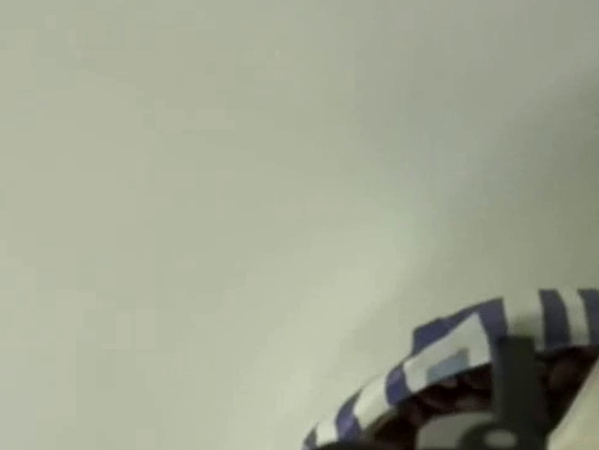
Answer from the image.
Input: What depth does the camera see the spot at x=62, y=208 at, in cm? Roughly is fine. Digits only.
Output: 20
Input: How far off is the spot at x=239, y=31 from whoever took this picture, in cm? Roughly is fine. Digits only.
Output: 18
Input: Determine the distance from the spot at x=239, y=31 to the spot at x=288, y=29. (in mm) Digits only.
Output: 9
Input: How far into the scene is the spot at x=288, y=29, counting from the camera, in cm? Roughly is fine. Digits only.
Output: 17
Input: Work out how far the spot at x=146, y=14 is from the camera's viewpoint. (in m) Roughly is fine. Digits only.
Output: 0.18
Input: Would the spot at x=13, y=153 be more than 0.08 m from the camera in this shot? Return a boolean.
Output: True
